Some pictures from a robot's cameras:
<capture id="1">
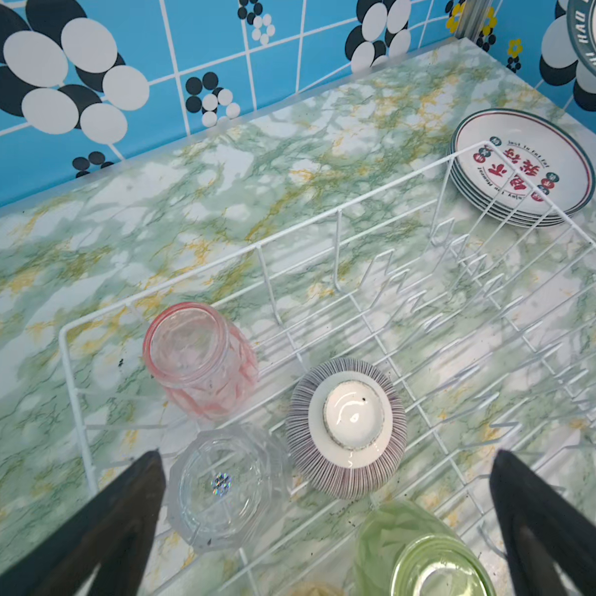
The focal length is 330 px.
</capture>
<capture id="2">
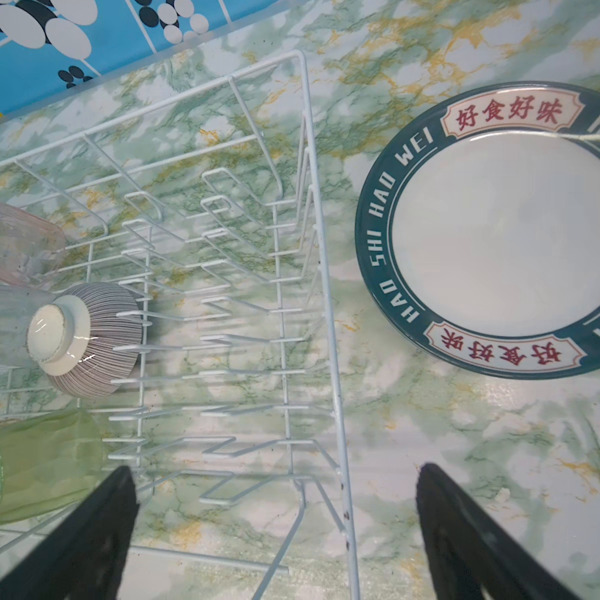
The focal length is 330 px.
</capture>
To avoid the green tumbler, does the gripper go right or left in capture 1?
Left
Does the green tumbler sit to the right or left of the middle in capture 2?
Left
